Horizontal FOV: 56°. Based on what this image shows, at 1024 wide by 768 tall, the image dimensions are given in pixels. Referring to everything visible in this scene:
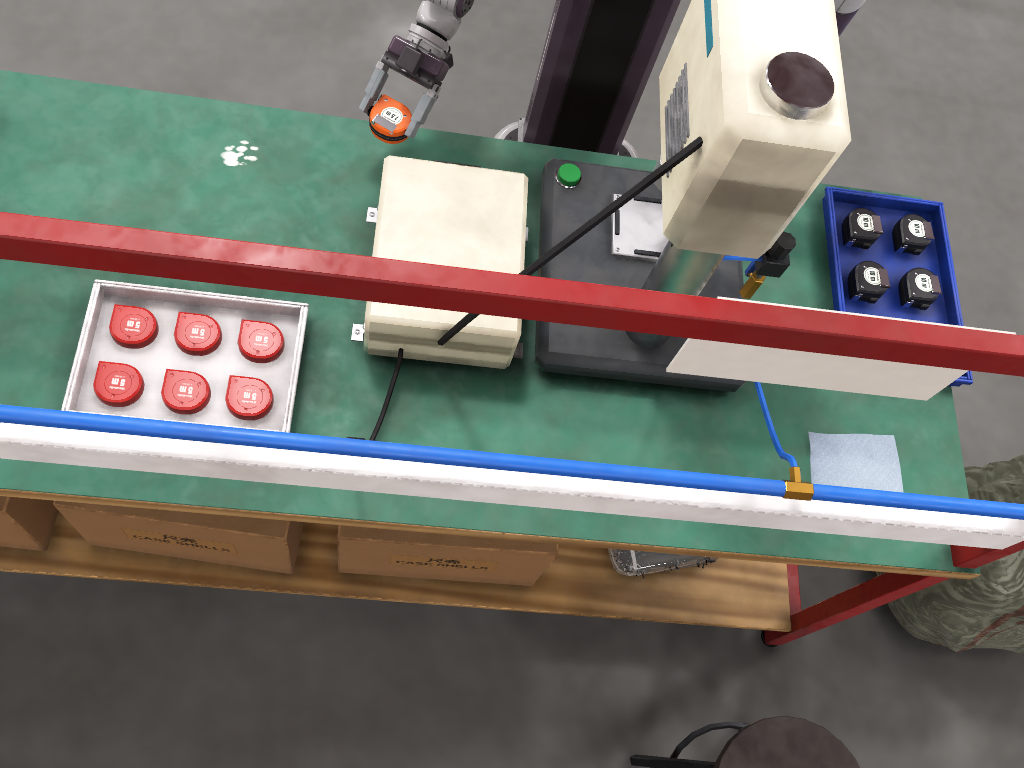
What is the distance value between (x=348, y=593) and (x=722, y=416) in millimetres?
896

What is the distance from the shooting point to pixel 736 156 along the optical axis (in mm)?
1102

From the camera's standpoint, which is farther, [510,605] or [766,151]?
[510,605]

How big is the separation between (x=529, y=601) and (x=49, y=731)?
1.025 meters

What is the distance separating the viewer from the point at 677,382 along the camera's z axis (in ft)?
5.292

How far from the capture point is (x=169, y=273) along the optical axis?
0.843 metres

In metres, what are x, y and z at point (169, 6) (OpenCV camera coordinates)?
(-0.989, -1.090, 2.799)

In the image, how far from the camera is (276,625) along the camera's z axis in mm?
2152

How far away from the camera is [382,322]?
1.467 m

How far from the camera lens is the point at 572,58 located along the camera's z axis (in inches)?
84.68

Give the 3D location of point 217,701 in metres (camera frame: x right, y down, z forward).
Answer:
(-0.629, 0.678, 2.070)

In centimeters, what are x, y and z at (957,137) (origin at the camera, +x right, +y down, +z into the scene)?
(141.6, -78.3, 308.0)

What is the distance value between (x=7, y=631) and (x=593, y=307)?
5.774 feet

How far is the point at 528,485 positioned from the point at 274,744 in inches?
43.35

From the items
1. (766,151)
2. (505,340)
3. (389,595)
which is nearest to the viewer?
(766,151)

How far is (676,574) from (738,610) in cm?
15.7

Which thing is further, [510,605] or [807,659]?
[807,659]

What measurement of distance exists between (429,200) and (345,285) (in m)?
0.743

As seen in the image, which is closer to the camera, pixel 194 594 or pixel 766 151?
pixel 766 151

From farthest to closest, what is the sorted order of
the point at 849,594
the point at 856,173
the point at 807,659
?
the point at 856,173, the point at 807,659, the point at 849,594

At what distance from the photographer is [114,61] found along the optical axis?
269.2 centimetres

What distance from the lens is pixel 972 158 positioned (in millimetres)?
3053

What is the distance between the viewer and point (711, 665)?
2.269 meters
